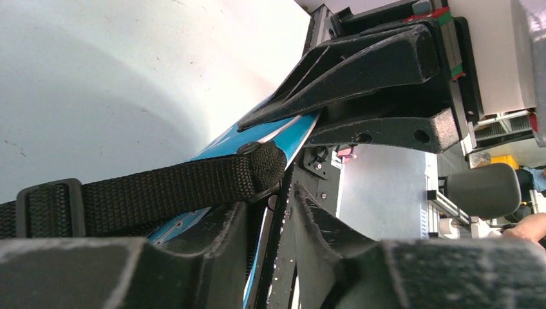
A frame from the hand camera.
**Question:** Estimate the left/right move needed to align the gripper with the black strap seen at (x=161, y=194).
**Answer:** 1.7 inches to the left

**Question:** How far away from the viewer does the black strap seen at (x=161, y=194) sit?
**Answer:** Approximately 4.2 inches

